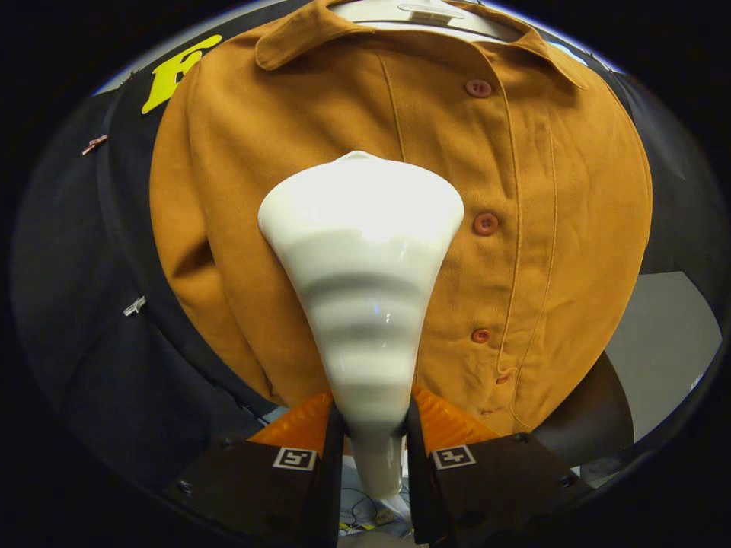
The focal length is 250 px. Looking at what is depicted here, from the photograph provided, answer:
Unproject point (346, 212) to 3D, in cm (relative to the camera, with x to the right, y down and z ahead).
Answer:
(-0.8, -2.9, 10.1)

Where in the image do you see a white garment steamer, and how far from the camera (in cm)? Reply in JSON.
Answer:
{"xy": [362, 274], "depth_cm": 10.2}

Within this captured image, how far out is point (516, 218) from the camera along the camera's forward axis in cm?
12.1

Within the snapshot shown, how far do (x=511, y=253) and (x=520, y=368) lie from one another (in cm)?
13.2

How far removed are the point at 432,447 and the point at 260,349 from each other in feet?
0.461

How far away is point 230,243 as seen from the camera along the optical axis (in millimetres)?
127

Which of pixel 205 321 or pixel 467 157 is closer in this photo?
pixel 467 157

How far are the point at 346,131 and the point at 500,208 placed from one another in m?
0.094

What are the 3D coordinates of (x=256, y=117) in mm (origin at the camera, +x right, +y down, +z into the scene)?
(-59, -97, 98)

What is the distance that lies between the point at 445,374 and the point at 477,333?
5.6cm

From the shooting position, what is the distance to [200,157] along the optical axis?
0.106m

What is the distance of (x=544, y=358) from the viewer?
172mm

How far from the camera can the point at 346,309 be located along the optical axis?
103 mm

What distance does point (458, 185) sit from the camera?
0.116 meters

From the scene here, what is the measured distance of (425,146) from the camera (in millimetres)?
107

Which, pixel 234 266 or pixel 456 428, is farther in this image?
pixel 234 266

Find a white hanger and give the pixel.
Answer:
(426, 11)

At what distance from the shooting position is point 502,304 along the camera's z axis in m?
0.151

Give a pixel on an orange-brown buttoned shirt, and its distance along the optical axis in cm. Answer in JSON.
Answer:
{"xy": [567, 228], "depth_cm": 12.0}
